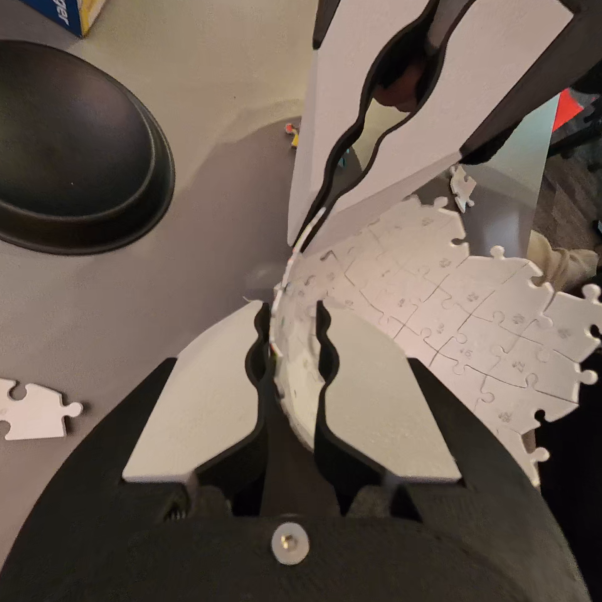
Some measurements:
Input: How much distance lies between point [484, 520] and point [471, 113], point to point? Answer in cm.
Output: Around 11.2 cm.
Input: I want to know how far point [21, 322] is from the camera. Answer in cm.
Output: Around 11.8 cm.
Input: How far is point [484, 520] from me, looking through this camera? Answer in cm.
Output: Around 5.3 cm.
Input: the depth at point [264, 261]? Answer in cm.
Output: Around 17.5 cm.
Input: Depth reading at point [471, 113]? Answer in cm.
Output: Around 10.5 cm.
